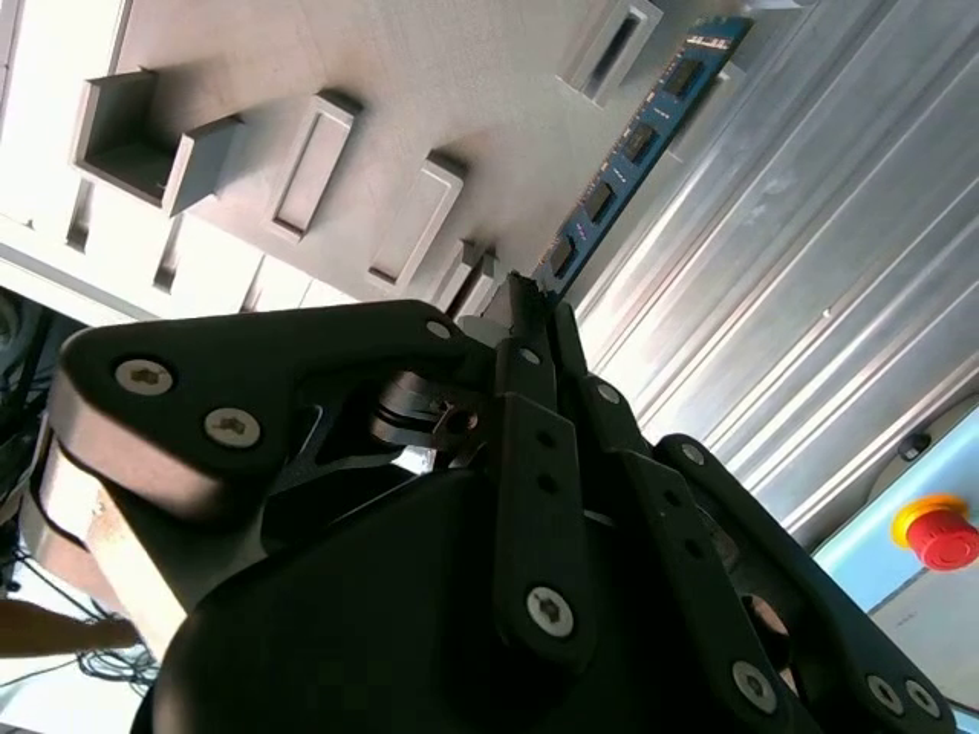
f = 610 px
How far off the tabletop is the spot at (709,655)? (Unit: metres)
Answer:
0.211
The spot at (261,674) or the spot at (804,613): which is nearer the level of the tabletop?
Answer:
spot at (804,613)
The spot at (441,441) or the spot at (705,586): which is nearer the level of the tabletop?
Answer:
spot at (441,441)
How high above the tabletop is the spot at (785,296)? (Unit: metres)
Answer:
0.000
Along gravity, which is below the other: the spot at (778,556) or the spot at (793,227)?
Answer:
spot at (793,227)
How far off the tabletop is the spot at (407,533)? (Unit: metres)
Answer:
0.199
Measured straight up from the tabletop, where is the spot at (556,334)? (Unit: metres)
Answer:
0.124
